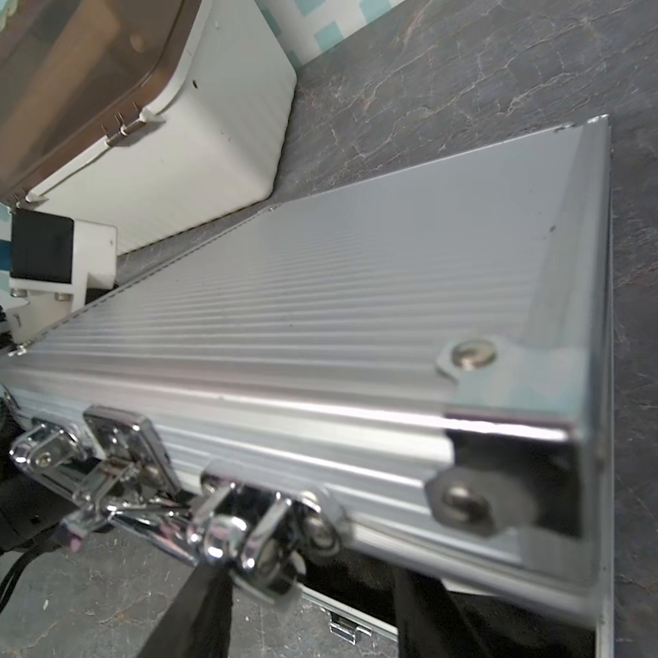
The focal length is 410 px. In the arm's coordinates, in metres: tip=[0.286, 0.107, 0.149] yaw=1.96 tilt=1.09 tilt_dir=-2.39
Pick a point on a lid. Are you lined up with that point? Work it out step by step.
Lid: at (70, 64)
Where the gripper would land if lowered straight down: (473, 590)
Gap right in the image ~ -0.189 m
Gap up in the image ~ 0.328 m
Image right, in the arm's axes = (cos(yaw), sin(yaw)) = (cos(1.96), sin(1.96)) = (-0.379, 0.925)
Image up, in the arm's axes = (-sin(yaw), cos(yaw)) = (-0.925, -0.379)
Move = gap right * image right + gap up * image up = -0.189 * (-0.379, 0.925) + 0.328 * (-0.925, -0.379) = (-0.232, -0.299) m
Target = tip + move = (0.286, 0.107) + (-0.232, -0.299) = (0.054, -0.192) m
Distance to move = sqrt((-0.232)**2 + (-0.299)**2) = 0.378 m
Lined up (within 0.02 m)? 0.378 >= 0.02, so no
